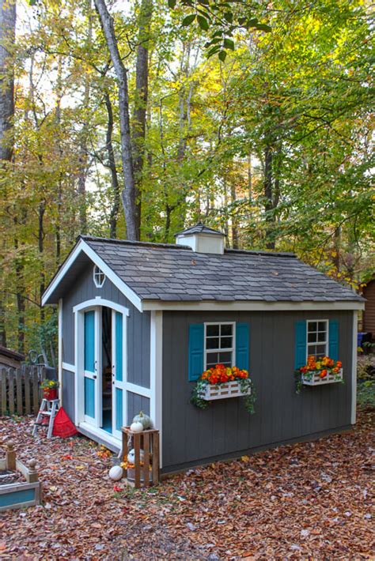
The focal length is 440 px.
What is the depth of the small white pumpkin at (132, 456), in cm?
557.4
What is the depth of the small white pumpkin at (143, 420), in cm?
563.7
